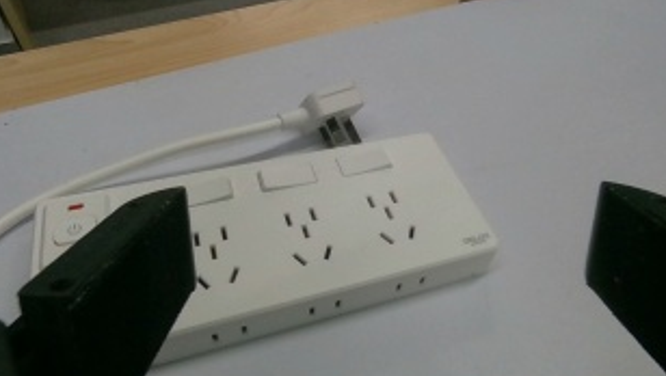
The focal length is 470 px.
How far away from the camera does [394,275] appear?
0.220 meters

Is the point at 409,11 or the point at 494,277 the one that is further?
the point at 409,11

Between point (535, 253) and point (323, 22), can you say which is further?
point (323, 22)

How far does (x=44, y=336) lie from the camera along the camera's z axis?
62 mm

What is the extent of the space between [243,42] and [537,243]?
288 mm

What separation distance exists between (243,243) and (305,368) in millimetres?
64

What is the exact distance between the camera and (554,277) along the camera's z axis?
0.834ft

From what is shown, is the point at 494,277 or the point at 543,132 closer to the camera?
the point at 494,277

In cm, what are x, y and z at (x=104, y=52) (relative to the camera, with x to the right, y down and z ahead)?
(-18.5, -11.0, 38.1)

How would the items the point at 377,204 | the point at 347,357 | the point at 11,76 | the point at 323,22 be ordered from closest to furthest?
the point at 347,357 → the point at 377,204 → the point at 11,76 → the point at 323,22

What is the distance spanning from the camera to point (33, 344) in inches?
2.47

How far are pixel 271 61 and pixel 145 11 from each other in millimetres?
1393

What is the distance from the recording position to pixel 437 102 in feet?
1.121

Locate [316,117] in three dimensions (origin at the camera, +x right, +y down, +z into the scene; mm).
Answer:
(-10, -42, 280)

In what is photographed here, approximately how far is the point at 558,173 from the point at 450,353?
152mm

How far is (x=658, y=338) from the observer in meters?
0.080

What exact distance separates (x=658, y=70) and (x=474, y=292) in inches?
11.85

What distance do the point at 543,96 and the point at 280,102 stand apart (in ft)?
0.666

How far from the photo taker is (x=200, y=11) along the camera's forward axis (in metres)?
1.560

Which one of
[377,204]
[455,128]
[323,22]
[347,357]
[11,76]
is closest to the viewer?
[347,357]

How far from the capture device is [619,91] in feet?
1.213

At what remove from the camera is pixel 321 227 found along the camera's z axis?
0.761ft

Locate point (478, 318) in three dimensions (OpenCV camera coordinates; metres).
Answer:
(0.073, 0.066, 0.235)
